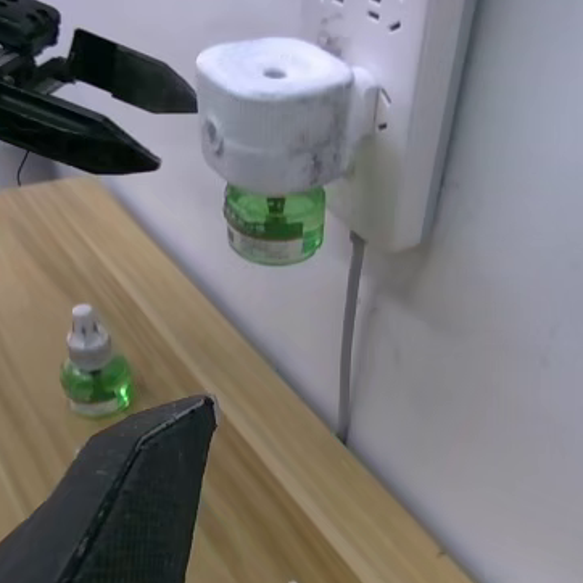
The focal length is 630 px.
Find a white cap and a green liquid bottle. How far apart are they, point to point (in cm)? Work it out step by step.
White cap: at (89, 347), depth ≈ 39.8 cm
Green liquid bottle: at (272, 229), depth ≈ 27.7 cm
Gap across the image ≈ 14.8 cm
Depth gap = 39.8 - 27.7 = 12.1 cm
Total distance = sqrt(gap across the image^2 + depth gap^2) = sqrt(14.8^2 + 12.1^2) = 19.1 cm
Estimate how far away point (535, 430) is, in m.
0.311
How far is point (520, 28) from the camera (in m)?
0.242
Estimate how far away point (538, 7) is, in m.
0.233
